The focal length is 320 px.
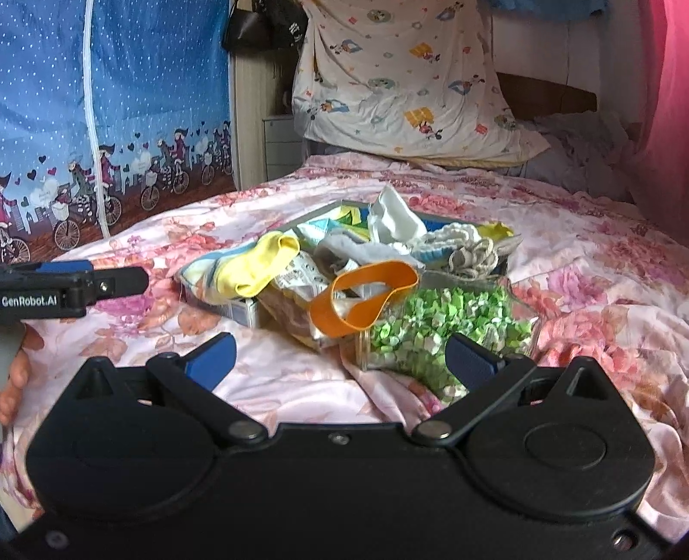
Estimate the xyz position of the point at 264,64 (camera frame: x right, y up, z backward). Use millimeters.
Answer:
(-432, 1081, -1432)

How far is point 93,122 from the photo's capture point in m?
0.65

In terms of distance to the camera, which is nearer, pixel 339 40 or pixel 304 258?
pixel 304 258

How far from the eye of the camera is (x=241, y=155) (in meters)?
1.50

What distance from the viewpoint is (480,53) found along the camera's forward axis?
1120mm

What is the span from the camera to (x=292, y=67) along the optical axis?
5.094ft

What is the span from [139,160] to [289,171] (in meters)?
0.87

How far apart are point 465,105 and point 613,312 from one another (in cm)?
103.5

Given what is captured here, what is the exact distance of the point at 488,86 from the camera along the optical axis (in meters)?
1.10

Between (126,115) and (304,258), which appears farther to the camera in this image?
(126,115)

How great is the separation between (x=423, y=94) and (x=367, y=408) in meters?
1.28

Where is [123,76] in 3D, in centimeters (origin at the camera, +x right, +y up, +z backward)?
(-71.6, 61.5, -70.7)

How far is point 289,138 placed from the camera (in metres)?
1.57

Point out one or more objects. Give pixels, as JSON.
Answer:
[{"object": "orange band", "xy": [364, 297]}]

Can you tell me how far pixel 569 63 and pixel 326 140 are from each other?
143.0 centimetres

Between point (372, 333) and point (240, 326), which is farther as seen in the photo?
point (240, 326)

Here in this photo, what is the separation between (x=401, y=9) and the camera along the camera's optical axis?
4.165 ft

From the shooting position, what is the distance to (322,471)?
46mm
